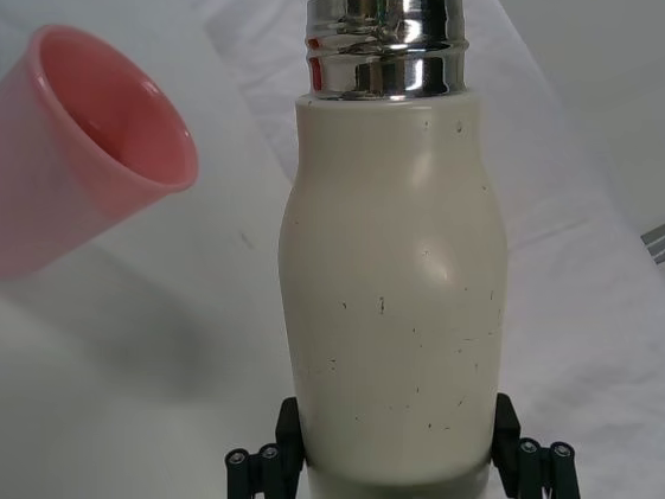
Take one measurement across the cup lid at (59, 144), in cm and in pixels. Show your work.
Physical size ≈ 6.0 cm
Endpoints: (16, 64), (105, 229)
Apparent size = √((105 − 16)² + (229 − 64)²) = 187 px
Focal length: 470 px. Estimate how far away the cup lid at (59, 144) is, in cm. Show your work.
Distance = focal length × physical size / apparent size = 470 × 6.0 / 187 = 15.1 cm
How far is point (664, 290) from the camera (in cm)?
52.1
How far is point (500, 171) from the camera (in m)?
0.542
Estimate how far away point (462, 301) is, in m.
0.117
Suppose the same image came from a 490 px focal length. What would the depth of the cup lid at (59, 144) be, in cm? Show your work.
Distance = focal length × physical size / apparent size = 490 × 6.0 / 187 = 15.7 cm
